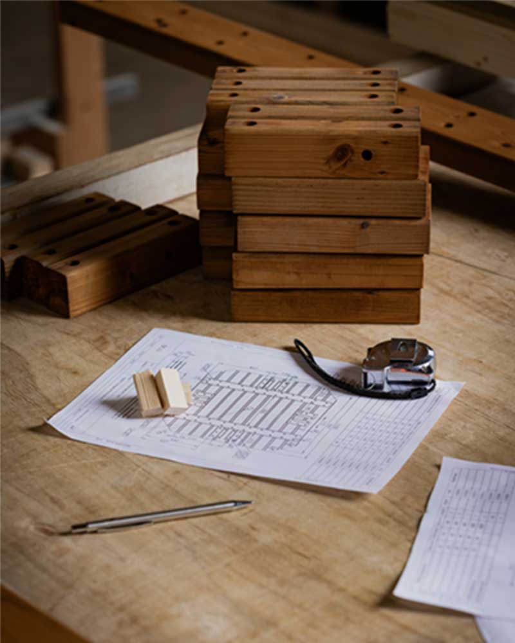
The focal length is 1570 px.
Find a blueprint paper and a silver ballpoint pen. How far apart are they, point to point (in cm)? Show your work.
Blueprint paper: at (254, 415), depth ≈ 127.0 cm
Silver ballpoint pen: at (156, 517), depth ≈ 114.9 cm
Gap across the image ≈ 9.8 cm
Depth gap = 127.0 - 114.9 = 12.1 cm
Straight-line distance = √(gap across the image² + depth gap²) = √(9.8² + 12.1²) = 15.6 cm
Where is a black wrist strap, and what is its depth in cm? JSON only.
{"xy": [356, 387], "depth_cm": 129.9}
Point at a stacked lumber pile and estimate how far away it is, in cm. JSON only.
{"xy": [313, 194], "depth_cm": 136.4}
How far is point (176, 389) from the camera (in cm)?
127.5
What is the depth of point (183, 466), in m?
1.211
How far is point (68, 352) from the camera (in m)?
1.363
